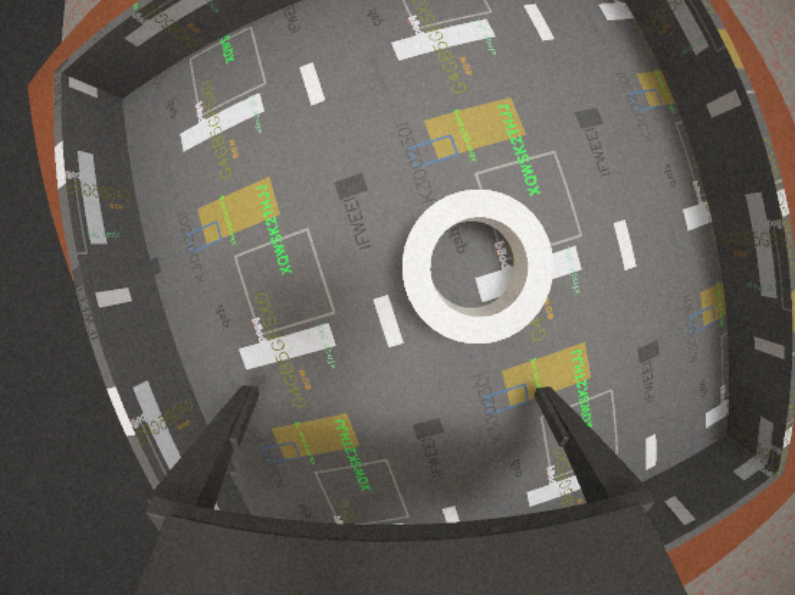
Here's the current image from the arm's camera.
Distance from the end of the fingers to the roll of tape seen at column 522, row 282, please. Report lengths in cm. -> 5.7 cm in a straight line.
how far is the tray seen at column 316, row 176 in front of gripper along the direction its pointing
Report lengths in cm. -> Close to 4.1 cm.
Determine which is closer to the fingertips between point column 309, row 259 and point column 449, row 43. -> Point column 309, row 259 is nearer.
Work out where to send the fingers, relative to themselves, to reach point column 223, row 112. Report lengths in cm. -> Looks like 7.4 cm to the left, 9.9 cm up and 5.6 cm forward.
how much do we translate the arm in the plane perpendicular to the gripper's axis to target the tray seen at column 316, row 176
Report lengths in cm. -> Move 3.1 cm to the left and 7.0 cm up.
